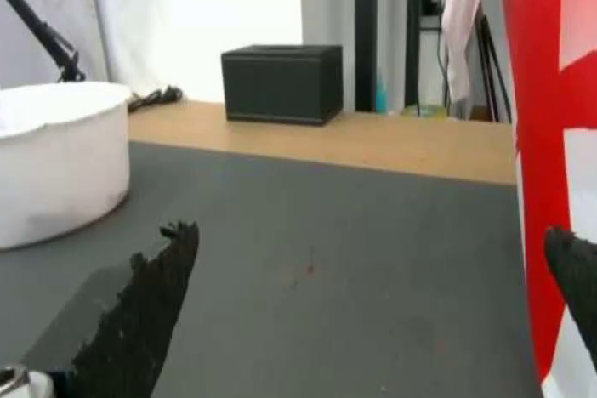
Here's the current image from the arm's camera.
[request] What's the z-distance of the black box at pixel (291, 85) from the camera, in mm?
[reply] 748 millimeters
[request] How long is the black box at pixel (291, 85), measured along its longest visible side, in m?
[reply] 0.226 meters
